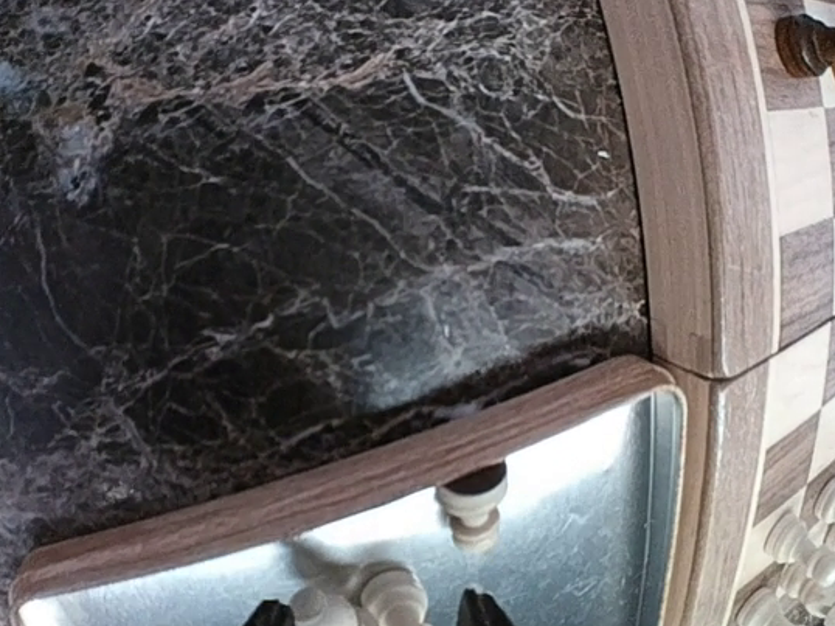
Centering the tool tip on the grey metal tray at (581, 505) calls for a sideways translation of 56 millimeters right.
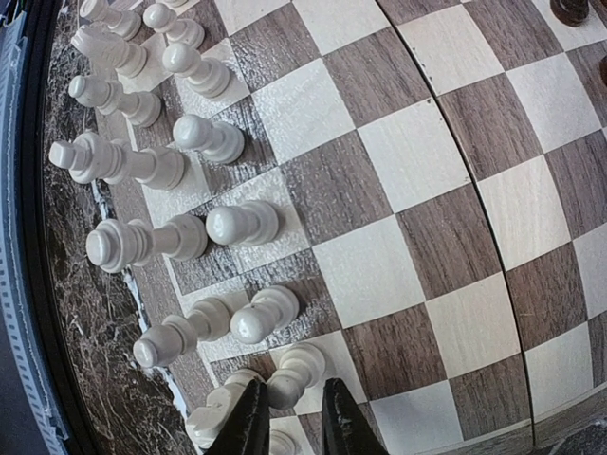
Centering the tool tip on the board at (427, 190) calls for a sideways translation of 42 millimeters right.
